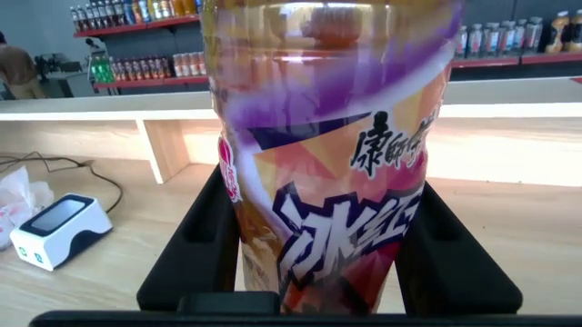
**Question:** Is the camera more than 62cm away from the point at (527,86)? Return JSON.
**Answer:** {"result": false}

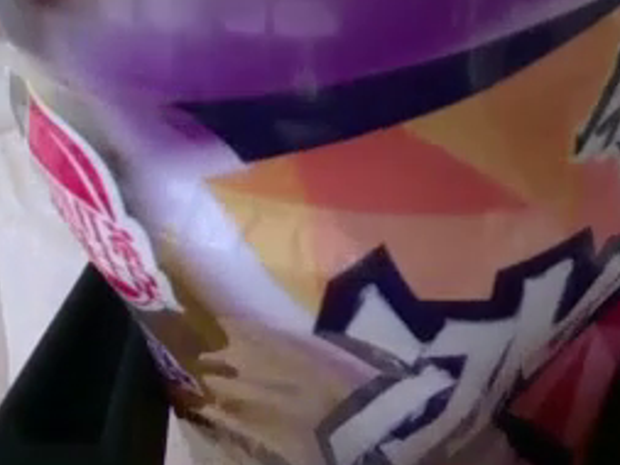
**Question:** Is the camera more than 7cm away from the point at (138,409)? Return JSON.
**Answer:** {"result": true}

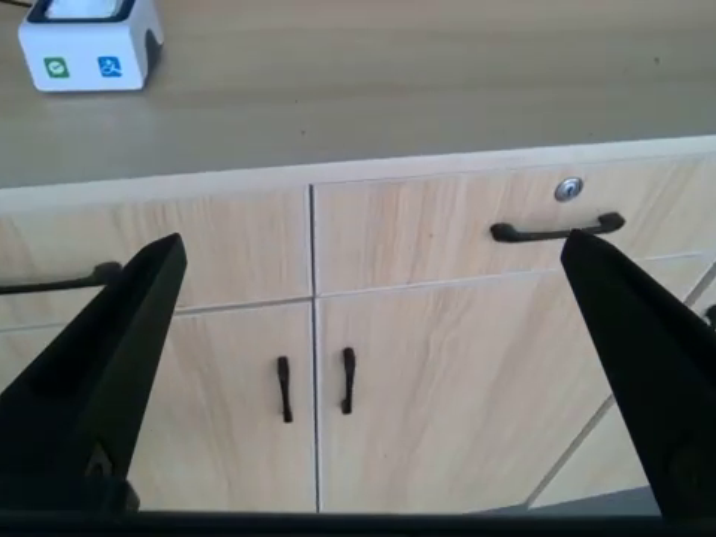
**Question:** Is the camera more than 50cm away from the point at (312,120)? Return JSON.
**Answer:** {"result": false}

